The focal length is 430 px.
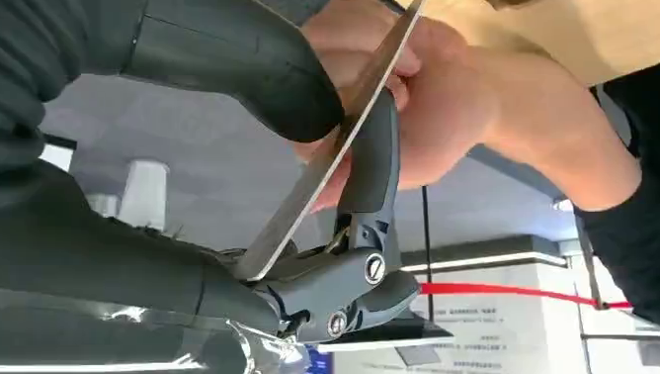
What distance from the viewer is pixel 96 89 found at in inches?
74.25

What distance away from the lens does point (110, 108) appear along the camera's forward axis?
6.700 ft

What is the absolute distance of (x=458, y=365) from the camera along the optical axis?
5279 millimetres

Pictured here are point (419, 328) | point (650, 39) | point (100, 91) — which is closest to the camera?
point (650, 39)

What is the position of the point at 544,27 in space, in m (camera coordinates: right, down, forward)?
(0.192, -0.143, 0.373)

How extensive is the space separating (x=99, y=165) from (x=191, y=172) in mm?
572

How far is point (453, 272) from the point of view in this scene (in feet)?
18.367

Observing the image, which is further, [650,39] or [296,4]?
[296,4]

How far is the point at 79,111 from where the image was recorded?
2069mm

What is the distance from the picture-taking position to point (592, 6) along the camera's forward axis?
34.5 centimetres

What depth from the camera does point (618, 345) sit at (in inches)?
190.99

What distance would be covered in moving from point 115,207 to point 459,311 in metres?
4.195

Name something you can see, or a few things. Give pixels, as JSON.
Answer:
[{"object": "card", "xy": [339, 140]}]

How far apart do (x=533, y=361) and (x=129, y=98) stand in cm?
485.6

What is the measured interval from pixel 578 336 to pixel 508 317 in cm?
85.0

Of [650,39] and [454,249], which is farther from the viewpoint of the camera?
[454,249]

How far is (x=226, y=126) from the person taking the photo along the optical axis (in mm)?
2236

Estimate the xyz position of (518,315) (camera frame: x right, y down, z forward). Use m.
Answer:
(2.193, 1.490, 4.982)
